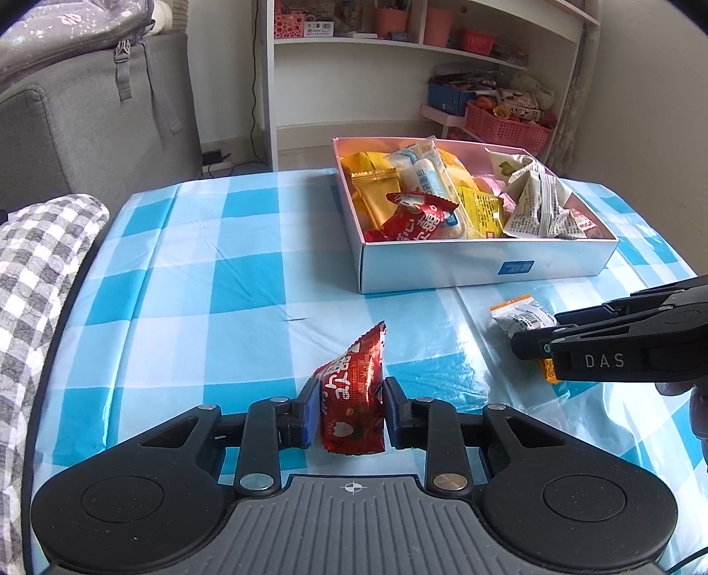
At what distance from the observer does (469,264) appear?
0.23 metres

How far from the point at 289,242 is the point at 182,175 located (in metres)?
0.67

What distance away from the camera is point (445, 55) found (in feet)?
3.30

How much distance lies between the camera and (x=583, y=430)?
0.17 meters

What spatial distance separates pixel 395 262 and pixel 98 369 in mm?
220

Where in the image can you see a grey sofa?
[89,146]

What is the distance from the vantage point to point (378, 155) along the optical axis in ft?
1.03

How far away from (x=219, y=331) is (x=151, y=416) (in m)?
0.07

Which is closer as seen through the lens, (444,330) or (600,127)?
(444,330)

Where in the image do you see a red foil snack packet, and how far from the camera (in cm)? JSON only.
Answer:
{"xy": [354, 380], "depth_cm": 14.0}

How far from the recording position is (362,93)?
3.560 feet

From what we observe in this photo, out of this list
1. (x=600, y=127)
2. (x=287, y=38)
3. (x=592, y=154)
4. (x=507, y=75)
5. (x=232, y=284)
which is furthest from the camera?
(x=507, y=75)

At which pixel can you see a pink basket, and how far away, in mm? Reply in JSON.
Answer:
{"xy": [509, 126], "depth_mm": 879}

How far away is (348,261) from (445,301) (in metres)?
0.08

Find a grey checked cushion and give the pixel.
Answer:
(40, 265)

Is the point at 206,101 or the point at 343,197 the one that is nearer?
the point at 343,197

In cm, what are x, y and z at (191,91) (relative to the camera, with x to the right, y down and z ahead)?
(-51.6, -67.8, 78.9)

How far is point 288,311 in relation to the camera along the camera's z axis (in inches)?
8.78

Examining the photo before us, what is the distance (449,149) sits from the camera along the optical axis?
357mm

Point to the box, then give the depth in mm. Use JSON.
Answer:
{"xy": [487, 265], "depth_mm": 234}

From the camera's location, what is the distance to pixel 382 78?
3.433 feet

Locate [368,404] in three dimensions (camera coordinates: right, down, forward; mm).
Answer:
(6, 42, 135)
